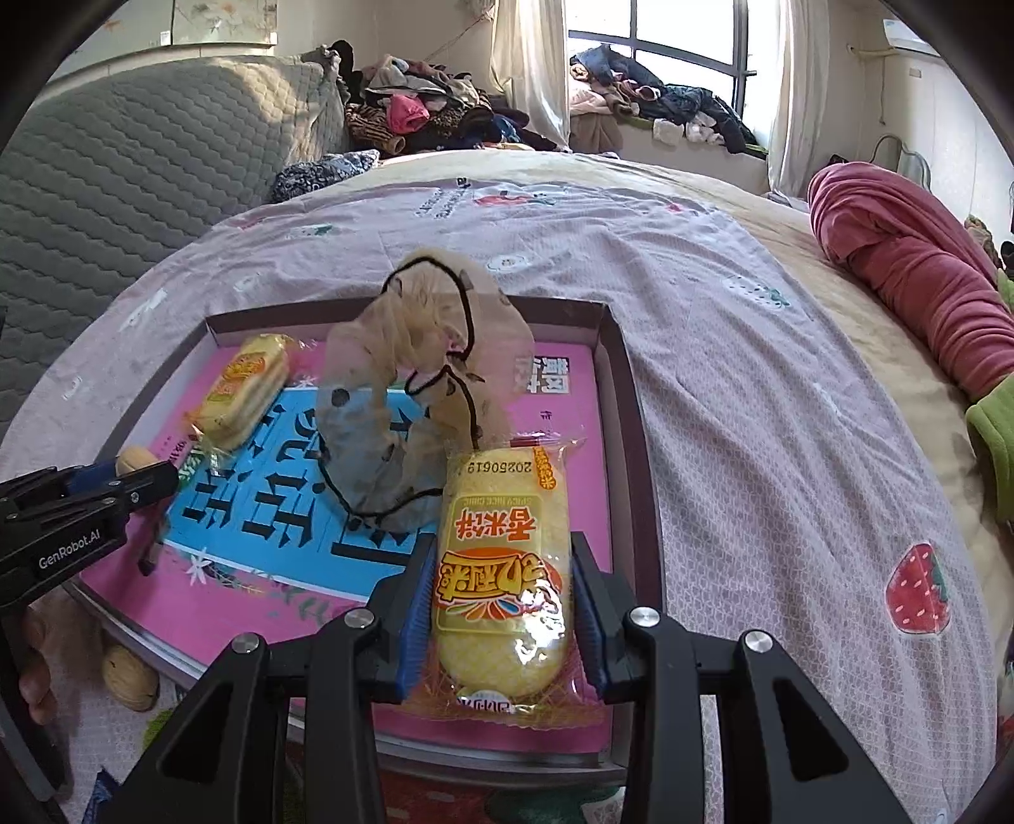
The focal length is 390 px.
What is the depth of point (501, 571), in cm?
9.8
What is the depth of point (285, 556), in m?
0.141
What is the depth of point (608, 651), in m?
0.068
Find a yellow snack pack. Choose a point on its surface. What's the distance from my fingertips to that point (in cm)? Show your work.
Where the fingertips would meet: at (506, 551), depth ≈ 12.9 cm
Yellow snack pack: at (501, 593), depth ≈ 9.3 cm
Ahead = object depth - fingertip depth = 9.3 - 12.9 = -3.6 cm
Right of the fingertips ≈ -0.2 cm
Down from the fingertips ≈ 0.1 cm
Straight-line distance = sqrt(ahead^2 + right^2 + down^2) = sqrt((-3.6)^2 + (-0.2)^2 + 0.1^2) = 3.6 cm
